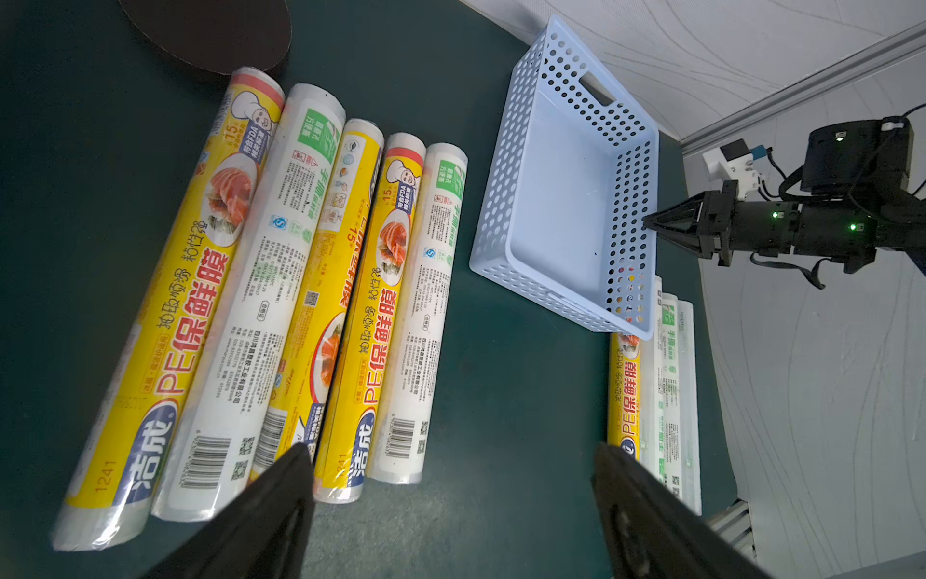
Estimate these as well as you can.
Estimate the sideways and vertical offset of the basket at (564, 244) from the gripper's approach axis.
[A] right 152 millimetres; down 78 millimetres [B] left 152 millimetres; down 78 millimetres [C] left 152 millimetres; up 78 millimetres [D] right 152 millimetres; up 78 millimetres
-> [A]
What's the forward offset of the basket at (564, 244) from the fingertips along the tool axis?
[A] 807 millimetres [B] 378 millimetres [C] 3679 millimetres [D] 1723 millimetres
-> [B]
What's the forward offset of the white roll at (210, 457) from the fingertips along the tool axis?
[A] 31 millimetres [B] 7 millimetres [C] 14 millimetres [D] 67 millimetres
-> [D]
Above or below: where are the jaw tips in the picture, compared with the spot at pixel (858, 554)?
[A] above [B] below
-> [A]
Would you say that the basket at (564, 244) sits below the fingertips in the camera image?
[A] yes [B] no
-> [B]
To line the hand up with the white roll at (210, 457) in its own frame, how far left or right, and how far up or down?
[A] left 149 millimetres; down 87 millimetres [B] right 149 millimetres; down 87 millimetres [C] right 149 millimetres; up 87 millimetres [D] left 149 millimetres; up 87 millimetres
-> [A]
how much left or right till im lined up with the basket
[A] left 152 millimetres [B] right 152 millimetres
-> [B]
